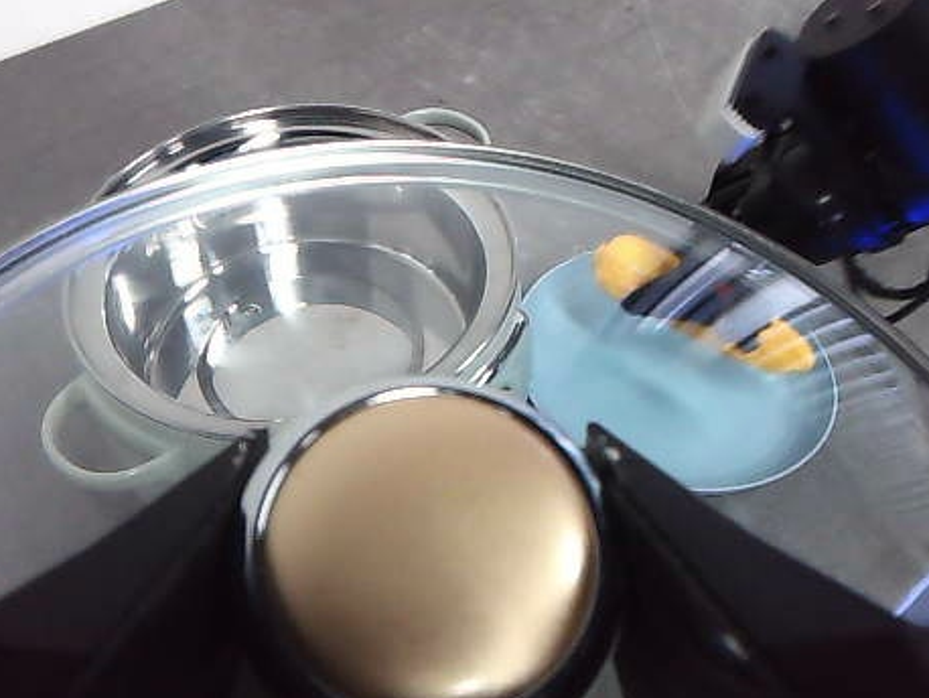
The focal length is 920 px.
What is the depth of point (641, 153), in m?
0.73
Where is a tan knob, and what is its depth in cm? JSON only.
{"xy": [431, 563], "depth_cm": 9.7}
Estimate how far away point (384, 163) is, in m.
0.21
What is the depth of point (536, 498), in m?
0.10
